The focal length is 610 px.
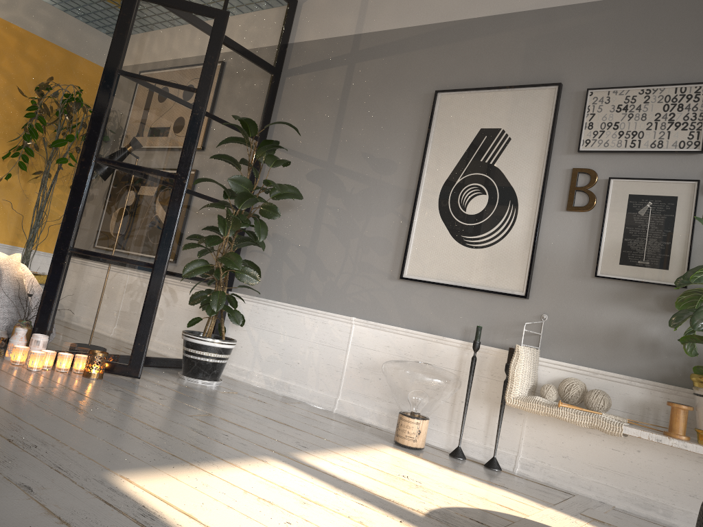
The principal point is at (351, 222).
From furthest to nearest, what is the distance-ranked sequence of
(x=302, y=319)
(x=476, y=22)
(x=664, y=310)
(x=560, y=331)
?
(x=302, y=319) > (x=476, y=22) > (x=560, y=331) > (x=664, y=310)

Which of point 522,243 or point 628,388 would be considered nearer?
point 628,388

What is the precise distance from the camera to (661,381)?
2832 mm

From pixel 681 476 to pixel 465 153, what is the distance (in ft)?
6.54

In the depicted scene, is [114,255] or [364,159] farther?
[364,159]

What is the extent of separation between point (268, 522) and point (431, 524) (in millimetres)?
590

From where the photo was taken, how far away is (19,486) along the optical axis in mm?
1643

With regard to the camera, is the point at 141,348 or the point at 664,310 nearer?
the point at 664,310

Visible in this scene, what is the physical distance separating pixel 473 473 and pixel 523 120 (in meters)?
1.94

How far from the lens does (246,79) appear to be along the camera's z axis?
4582mm

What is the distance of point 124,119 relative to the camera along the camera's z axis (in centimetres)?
367

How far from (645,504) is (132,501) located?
7.41 ft

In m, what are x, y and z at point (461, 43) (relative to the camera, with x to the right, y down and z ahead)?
(0.71, -1.15, 3.92)

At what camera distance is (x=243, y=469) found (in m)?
2.21

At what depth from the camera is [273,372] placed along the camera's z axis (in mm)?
4183

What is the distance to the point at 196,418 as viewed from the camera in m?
2.86

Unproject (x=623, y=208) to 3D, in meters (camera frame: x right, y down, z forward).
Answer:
(1.38, -0.07, 3.09)

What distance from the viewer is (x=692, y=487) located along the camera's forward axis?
8.75 ft

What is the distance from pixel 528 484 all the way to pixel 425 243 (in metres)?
1.43

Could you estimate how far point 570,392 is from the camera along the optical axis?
2.91 meters

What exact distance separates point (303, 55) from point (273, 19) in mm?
371

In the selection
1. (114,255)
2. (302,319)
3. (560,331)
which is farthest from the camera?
(302,319)

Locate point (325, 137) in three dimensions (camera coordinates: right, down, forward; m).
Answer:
(-0.19, -0.61, 4.42)
